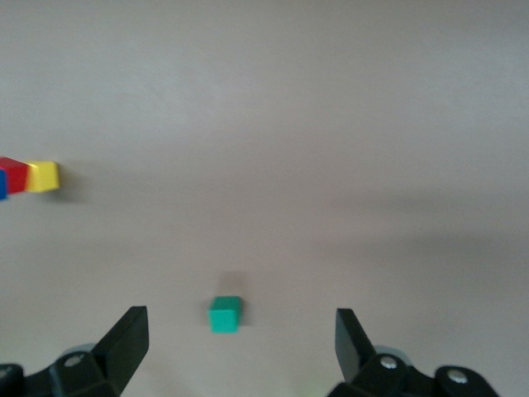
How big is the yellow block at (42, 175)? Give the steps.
Actual size ≈ 5.4 cm
Edges: (42, 161), (42, 191)
Size in the image = 191 − 161 = 30 px
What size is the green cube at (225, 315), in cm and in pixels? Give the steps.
Actual size ≈ 6.6 cm
Edges: (225, 296), (225, 332)
Size in the image = 332 − 296 = 36 px
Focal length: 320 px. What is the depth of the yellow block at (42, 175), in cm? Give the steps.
Distance from the camera = focal length × actual size / size in the image = 320 × 5.4 / 30 = 57.6 cm
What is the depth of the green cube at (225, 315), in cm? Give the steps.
Distance from the camera = focal length × actual size / size in the image = 320 × 6.6 / 36 = 58.7 cm
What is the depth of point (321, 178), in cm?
56.2
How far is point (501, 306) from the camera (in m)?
0.586
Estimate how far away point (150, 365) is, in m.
0.686
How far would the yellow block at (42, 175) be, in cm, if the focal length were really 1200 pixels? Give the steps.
Distance from the camera = focal length × actual size / size in the image = 1200 × 5.4 / 30 = 216.0 cm
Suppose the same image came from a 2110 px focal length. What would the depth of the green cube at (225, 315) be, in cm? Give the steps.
Distance from the camera = focal length × actual size / size in the image = 2110 × 6.6 / 36 = 386.8 cm
